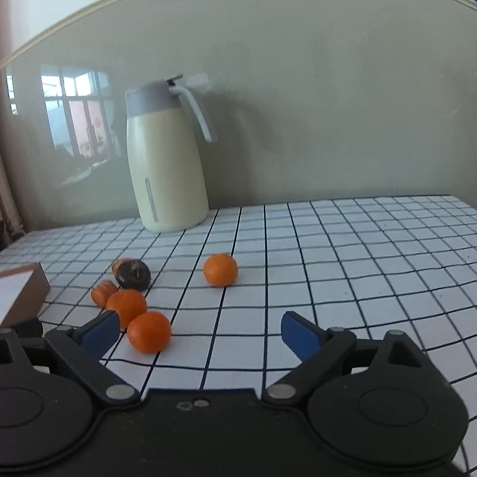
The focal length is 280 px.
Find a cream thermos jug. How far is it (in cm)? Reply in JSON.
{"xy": [162, 151], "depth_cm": 42.9}
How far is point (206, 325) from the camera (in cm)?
25.5
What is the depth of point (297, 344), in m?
0.112
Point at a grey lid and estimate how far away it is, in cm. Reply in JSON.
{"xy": [154, 97], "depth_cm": 39.8}
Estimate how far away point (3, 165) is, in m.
0.646
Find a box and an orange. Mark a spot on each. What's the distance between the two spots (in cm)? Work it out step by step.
Box: at (5, 298), depth ≈ 34.6 cm
Orange: at (150, 330), depth ≈ 22.0 cm
Offset in the image plane ≈ 26.7 cm
Depth offset = 34.6 - 22.0 = 12.6 cm
Total distance = sqrt(offset in the image plane^2 + depth offset^2) = sqrt(26.7^2 + 12.6^2) = 29.5 cm
